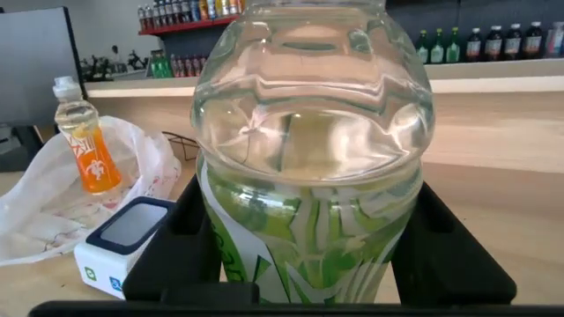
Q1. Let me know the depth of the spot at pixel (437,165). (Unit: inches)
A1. 19.9 in

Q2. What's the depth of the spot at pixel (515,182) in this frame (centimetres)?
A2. 42.8 cm

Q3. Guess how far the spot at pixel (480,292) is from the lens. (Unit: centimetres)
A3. 6.1 cm

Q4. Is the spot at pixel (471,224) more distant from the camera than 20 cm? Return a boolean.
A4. true

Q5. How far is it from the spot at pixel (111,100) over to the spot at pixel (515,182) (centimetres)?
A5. 98.6 cm

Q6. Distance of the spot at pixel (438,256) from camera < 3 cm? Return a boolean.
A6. false

